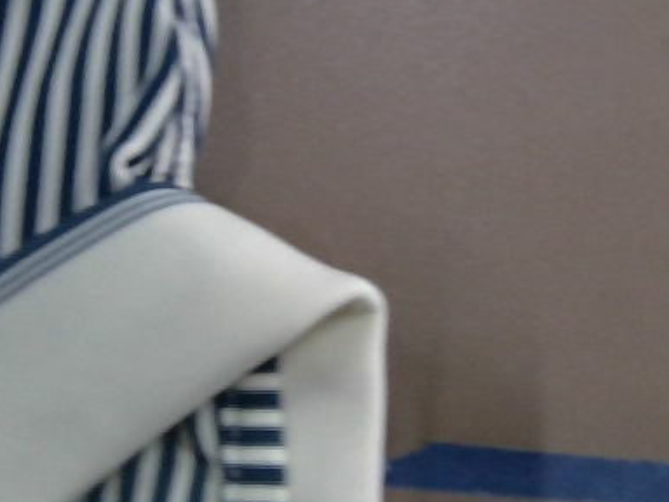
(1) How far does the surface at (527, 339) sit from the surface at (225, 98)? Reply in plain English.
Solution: Straight-line distance, the surface at (225, 98) to the surface at (527, 339): 3.2 in.
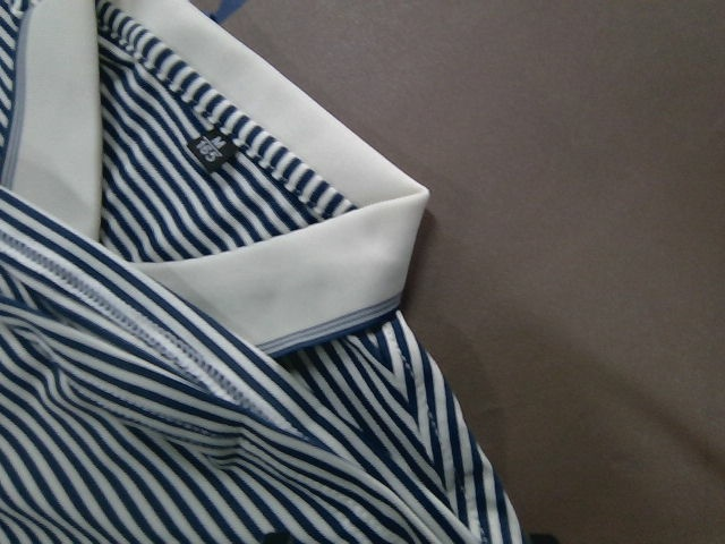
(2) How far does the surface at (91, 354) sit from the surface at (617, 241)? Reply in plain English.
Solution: Straight-line distance, the surface at (617, 241) to the surface at (91, 354): 6.8 in.
